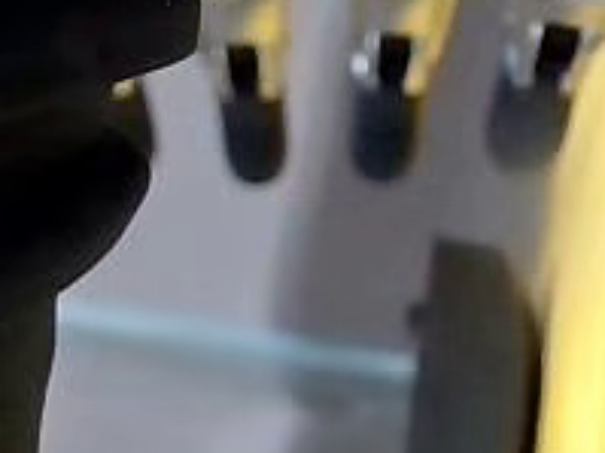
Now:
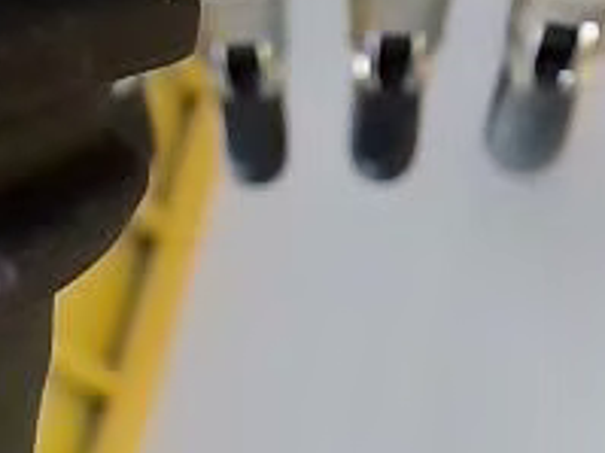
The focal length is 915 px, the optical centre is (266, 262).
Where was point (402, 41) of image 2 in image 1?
on the gripper
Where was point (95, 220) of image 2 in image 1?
on the gripper
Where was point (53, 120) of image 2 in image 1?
on the gripper
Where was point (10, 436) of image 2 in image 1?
on the gripper
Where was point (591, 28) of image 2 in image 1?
on the gripper
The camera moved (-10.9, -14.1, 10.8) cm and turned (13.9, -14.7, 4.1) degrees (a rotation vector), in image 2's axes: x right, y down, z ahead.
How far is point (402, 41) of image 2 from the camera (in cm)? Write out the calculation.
Match in image 1: it moves with the camera, so can't triangulate
Depth: about 15.4 cm
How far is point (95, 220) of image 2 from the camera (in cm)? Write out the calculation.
Match in image 1: it moves with the camera, so can't triangulate
Depth: about 7.1 cm
